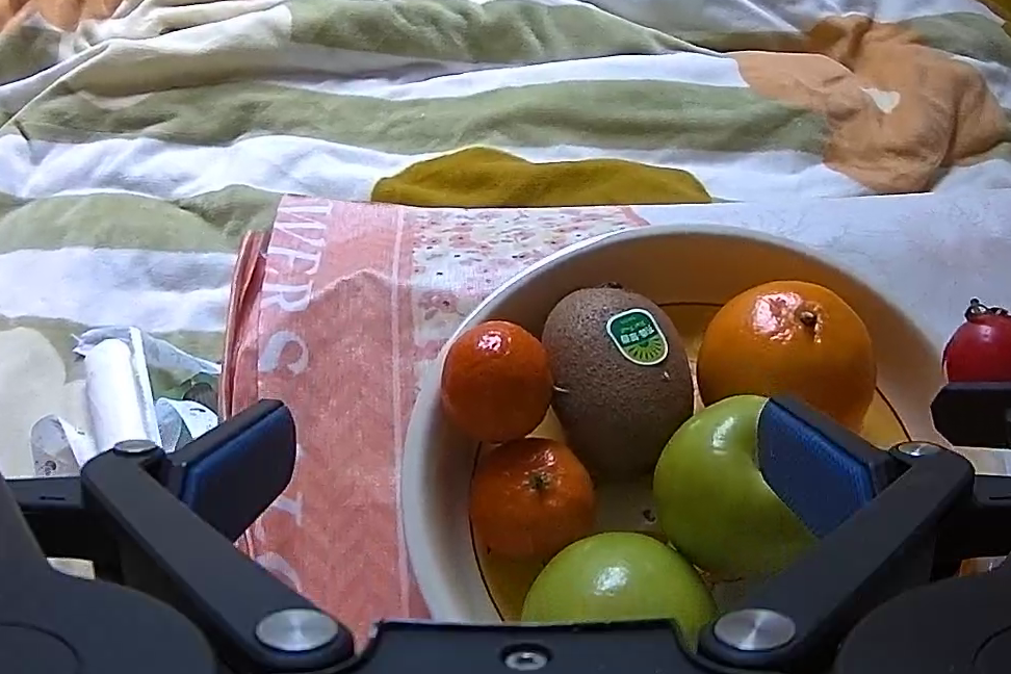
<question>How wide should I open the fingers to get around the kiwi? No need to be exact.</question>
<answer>Roughly 2 inches.</answer>
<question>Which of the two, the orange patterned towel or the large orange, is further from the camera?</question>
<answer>I'd go with the orange patterned towel.</answer>
